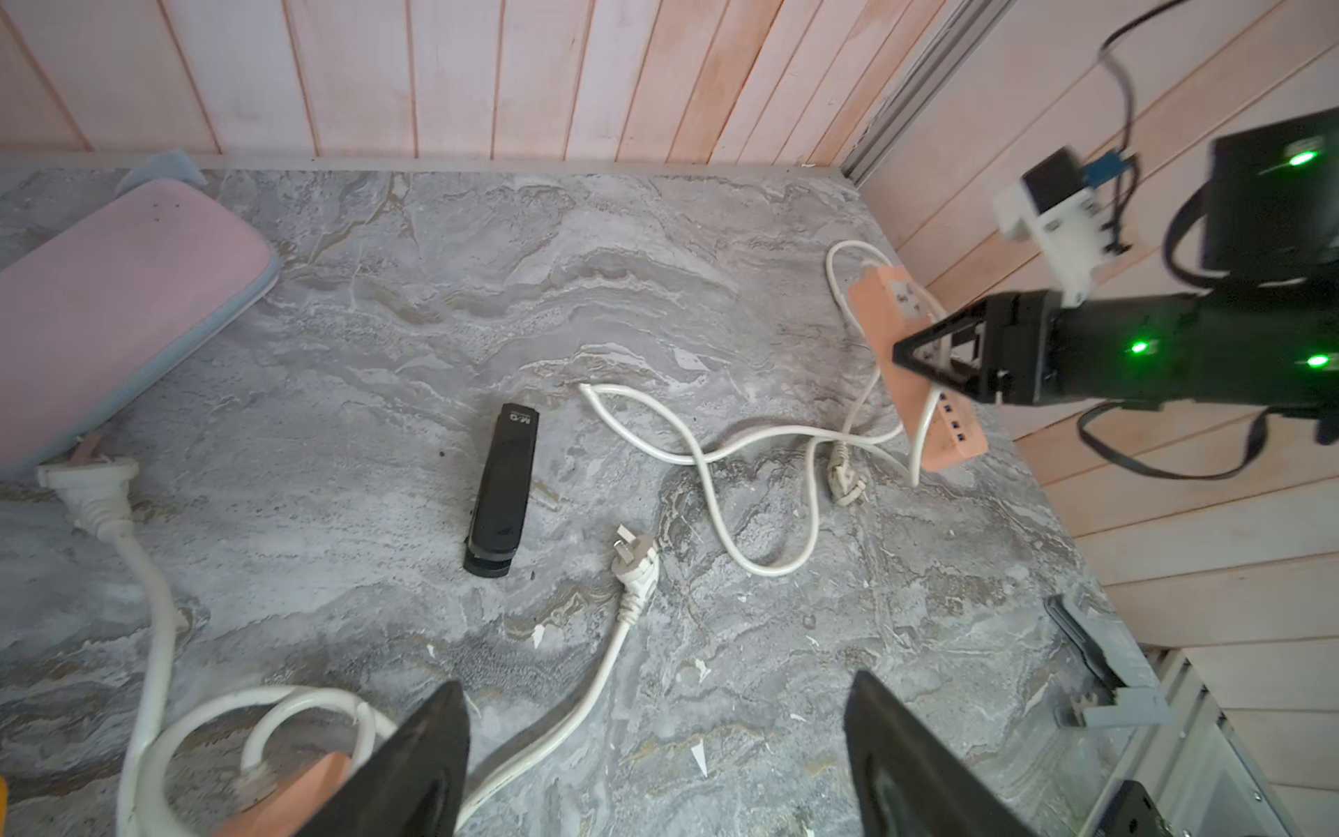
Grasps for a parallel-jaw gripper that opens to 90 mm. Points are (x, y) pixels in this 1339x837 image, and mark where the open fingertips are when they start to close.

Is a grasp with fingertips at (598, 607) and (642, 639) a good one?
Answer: Yes

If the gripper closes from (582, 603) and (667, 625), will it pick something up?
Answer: Yes

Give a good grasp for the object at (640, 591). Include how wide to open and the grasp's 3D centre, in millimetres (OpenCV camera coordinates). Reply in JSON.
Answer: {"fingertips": [[587, 531], [665, 621]], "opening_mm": 78, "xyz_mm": [-21, 95, 323]}

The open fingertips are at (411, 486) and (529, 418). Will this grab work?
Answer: No

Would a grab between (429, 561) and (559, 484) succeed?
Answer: Yes

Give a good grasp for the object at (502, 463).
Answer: [[464, 477], [542, 495]]

